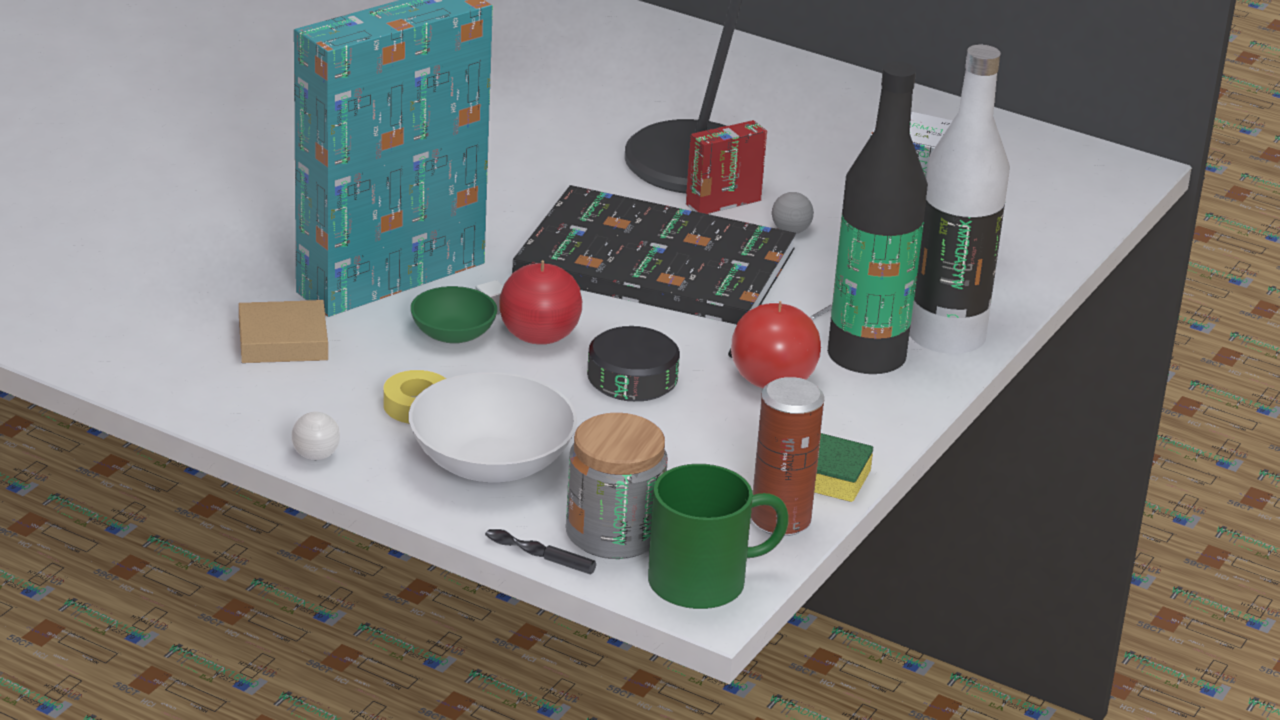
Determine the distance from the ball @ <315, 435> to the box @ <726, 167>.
Somewhere around 0.62 meters.

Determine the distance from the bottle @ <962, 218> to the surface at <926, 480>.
Somewhere around 0.86 meters.

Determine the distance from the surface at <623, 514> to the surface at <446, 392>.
Somewhere around 0.26 meters.

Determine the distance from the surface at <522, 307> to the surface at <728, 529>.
Somewhere around 0.42 meters.

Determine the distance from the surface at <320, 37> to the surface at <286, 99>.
Somewhere around 0.51 meters.

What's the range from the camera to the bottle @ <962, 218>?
It's roughly 2.69 meters from the lens.

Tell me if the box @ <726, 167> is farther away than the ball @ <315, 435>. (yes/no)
Yes

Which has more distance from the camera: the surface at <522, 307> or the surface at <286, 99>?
Probably the surface at <286, 99>.

